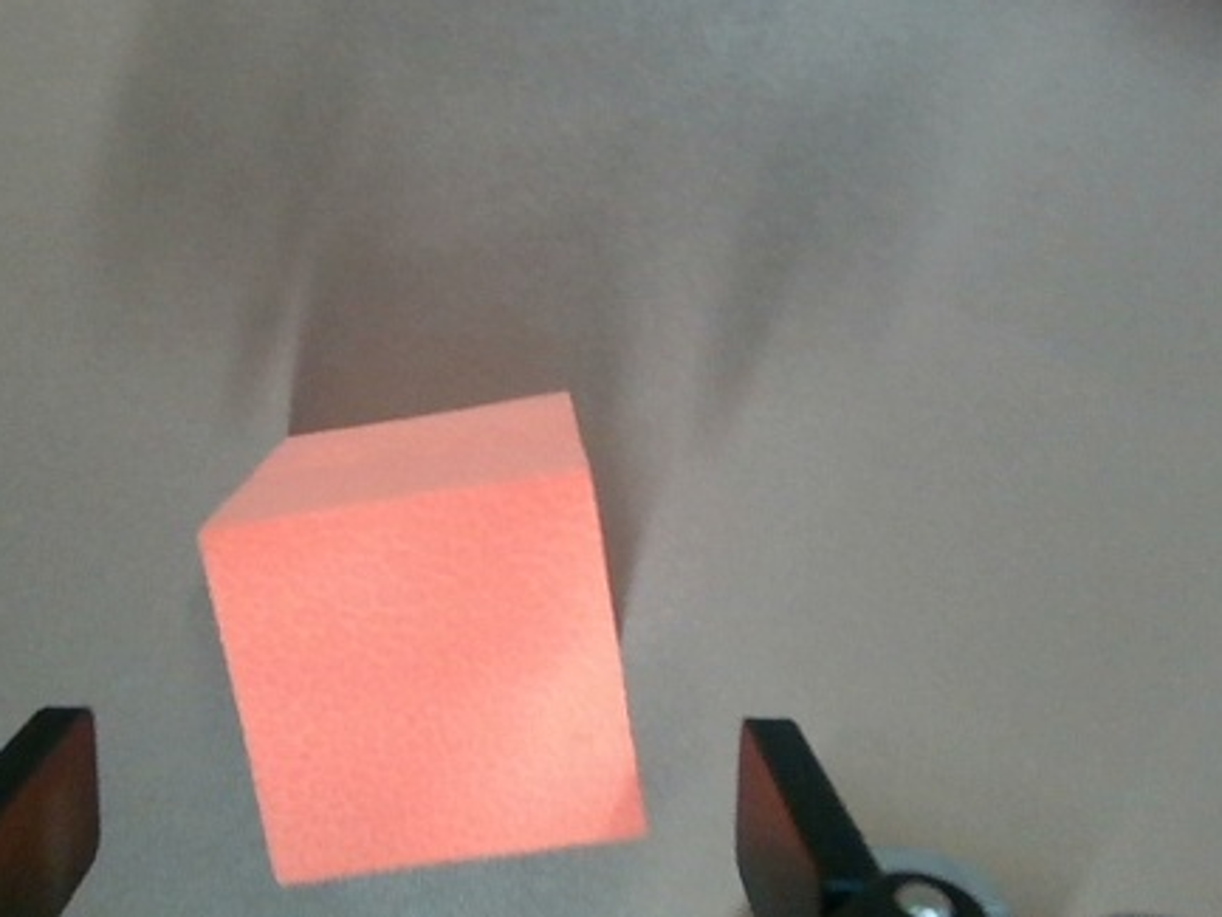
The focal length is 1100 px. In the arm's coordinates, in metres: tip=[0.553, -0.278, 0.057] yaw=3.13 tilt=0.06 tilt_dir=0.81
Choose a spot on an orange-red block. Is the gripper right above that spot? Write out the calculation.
Orange-red block: at (427, 644)
Spot straight below the gripper: (423, 759)
Gap right in the image ~ 0.001 m
Gap up in the image ~ 0.019 m
Image right, in the arm's axes = (cos(yaw), sin(yaw)) = (cos(3.13), sin(3.13)) = (-1.000, 0.012)
Image up, in the arm's axes = (-sin(yaw), cos(yaw)) = (-0.012, -1.000)
Move = gap right * image right + gap up * image up = 0.001 * (-1.000, 0.012) + 0.019 * (-0.012, -1.000) = (-0.001, -0.019) m
Goal = tip + move = (0.553, -0.278) + (-0.001, -0.019) = (0.552, -0.297) m
Distance to move = sqrt((-0.001)**2 + (-0.019)**2) = 0.019 m
Lined up (within 0.02 m)? 0.019 < 0.02, so yes
